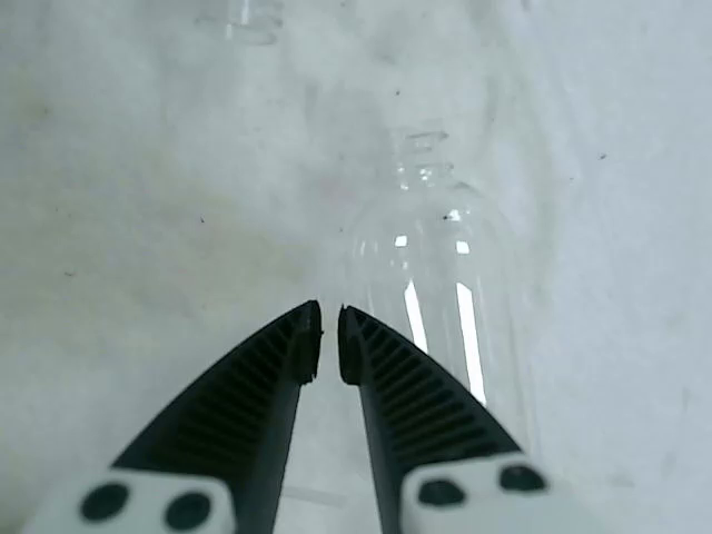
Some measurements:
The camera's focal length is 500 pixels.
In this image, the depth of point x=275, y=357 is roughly 0.113 m.
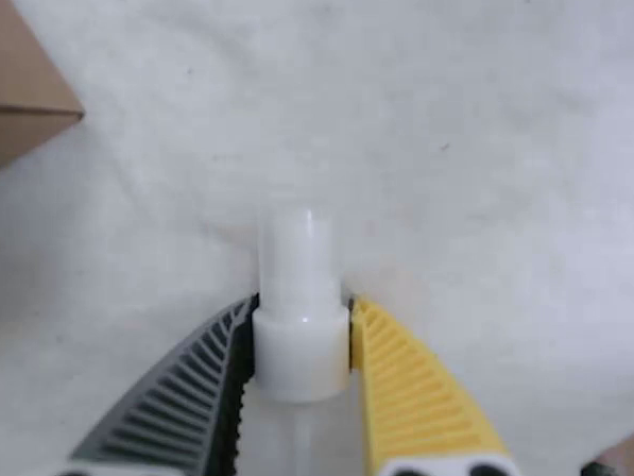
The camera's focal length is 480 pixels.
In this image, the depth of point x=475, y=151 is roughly 0.140 m.
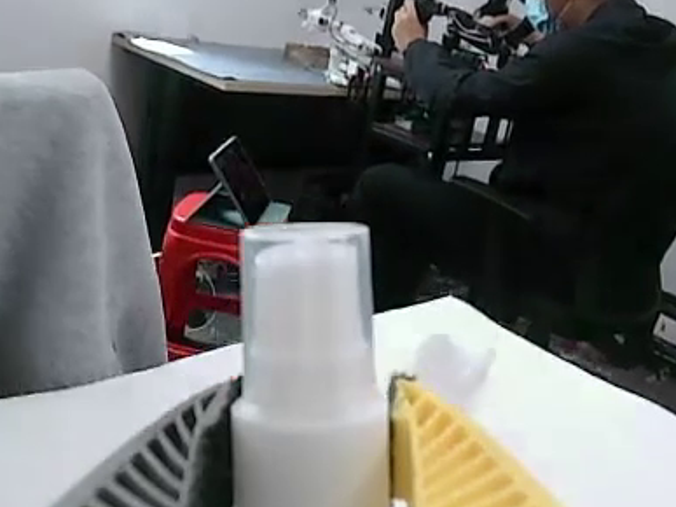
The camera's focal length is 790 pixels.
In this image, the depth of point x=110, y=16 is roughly 2.491 m.
